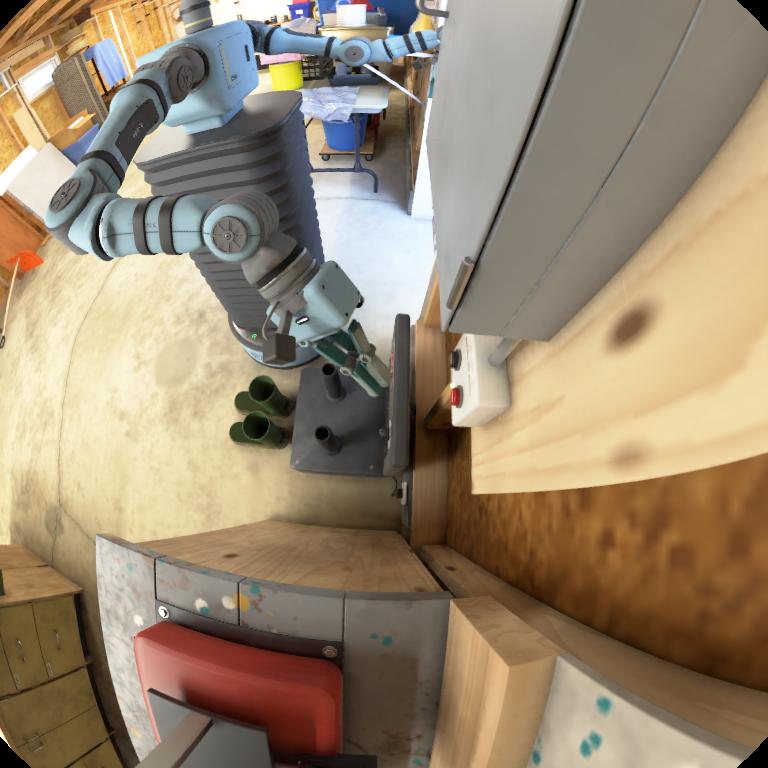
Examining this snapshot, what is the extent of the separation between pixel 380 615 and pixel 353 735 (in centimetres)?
24.4

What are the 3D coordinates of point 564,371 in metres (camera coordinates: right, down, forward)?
(0.150, -0.010, 0.231)

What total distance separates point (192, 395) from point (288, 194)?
1123 mm

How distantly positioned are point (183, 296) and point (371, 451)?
4.683 feet

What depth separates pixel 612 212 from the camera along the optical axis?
116mm

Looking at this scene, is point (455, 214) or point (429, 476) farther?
point (429, 476)

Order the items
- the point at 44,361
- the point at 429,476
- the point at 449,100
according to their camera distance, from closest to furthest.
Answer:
1. the point at 449,100
2. the point at 429,476
3. the point at 44,361

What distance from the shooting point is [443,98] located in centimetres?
22.8

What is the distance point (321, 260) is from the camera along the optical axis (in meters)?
1.118

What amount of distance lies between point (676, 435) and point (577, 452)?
0.317 ft

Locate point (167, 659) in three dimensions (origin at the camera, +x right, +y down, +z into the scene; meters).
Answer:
(-0.283, 0.360, 0.225)

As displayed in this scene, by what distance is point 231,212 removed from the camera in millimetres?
213

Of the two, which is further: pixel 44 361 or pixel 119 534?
pixel 44 361

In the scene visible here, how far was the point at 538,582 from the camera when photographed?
383mm

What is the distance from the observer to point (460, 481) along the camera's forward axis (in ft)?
2.934

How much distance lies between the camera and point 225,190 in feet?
1.868

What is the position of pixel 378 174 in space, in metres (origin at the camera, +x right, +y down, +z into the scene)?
(-0.040, -1.539, 1.956)

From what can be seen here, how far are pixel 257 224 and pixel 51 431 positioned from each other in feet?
7.590

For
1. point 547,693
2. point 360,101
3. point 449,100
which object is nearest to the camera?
point 547,693

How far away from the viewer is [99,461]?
1.184 meters

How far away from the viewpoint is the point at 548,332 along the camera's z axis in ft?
0.791

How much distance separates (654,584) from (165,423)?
5.709 feet
